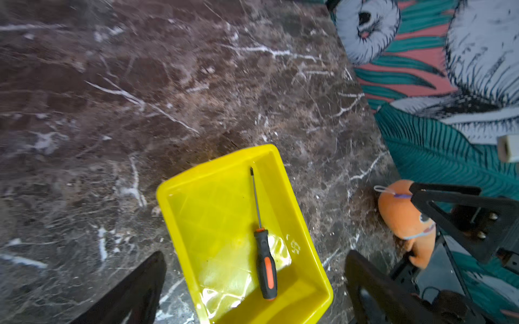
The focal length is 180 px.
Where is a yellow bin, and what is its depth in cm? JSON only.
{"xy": [206, 198], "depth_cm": 29.5}
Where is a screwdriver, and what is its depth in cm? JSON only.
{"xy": [265, 266], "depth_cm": 28.0}
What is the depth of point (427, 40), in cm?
46.2
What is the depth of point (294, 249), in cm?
31.1
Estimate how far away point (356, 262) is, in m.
0.085
